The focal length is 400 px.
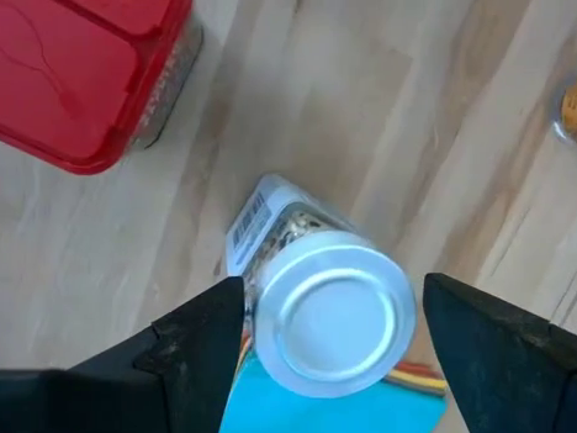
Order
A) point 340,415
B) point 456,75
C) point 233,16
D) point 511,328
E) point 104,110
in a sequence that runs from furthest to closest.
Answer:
point 340,415
point 456,75
point 233,16
point 104,110
point 511,328

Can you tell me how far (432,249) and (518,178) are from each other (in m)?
0.06

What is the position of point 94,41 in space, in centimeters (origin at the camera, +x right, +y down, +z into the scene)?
(-4.9, -4.4, 10.1)

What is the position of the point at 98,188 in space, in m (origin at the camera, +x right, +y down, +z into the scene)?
(-0.090, -0.013, 0.189)

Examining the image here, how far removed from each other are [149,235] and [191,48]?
0.09 m

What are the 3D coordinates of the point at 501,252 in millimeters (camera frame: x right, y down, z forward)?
(126, 21, 234)

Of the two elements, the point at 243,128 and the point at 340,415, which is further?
the point at 340,415

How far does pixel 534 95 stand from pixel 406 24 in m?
0.08

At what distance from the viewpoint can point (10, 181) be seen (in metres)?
0.18

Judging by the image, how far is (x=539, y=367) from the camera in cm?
6.1

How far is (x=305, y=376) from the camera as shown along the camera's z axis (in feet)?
0.32

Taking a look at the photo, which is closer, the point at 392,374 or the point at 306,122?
the point at 306,122

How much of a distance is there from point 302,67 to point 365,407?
188 millimetres

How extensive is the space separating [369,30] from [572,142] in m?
0.14

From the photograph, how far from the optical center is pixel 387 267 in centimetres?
9.7

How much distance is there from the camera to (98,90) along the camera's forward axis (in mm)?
104

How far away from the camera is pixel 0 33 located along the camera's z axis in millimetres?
97

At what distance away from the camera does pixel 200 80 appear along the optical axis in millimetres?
184

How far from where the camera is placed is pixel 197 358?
7.0cm

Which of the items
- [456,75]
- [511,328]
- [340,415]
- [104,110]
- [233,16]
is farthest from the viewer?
[340,415]

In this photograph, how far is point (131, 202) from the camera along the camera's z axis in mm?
193

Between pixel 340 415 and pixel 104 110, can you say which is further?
pixel 340 415

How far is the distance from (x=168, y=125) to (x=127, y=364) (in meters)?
0.15
